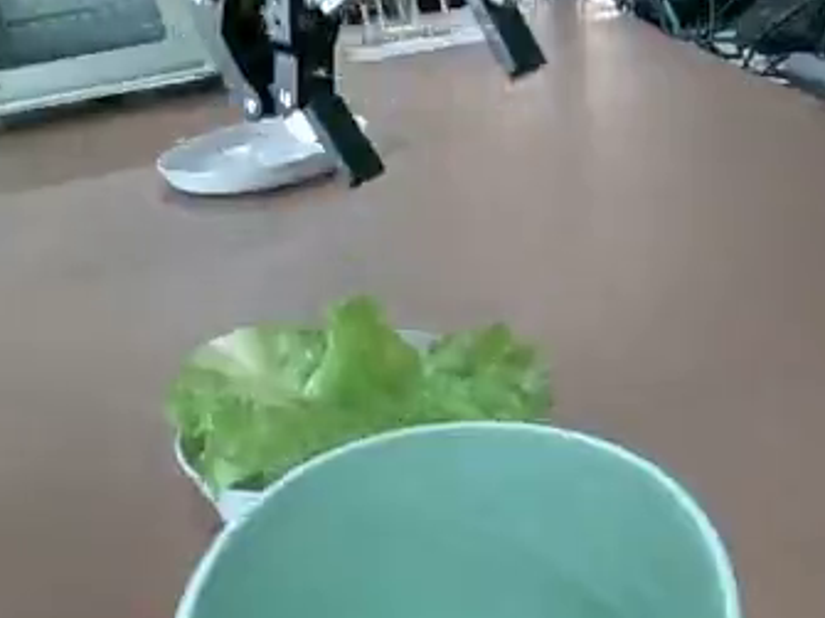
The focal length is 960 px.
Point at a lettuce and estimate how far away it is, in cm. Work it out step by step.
Location: (269, 395)
Opposite edges: (176, 424), (518, 341)
Apparent span = √((518 − 176)² + (424 − 341)²) = 352 px
True span ≈ 13.2 cm
Distance from the camera = focal length × true span / apparent span = 960 × 13.2 / 352 = 36.0 cm
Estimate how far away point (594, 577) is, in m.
0.14
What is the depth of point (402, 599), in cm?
14.5
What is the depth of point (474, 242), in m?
0.62
